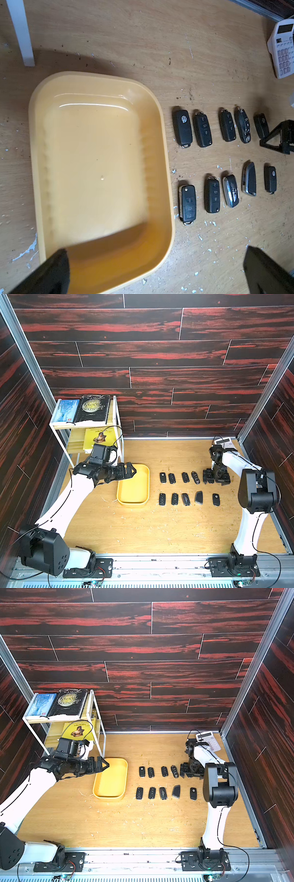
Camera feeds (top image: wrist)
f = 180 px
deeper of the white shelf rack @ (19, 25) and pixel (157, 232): Pixel (157, 232)
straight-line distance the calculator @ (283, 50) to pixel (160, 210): 61 cm
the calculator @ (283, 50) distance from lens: 55 cm
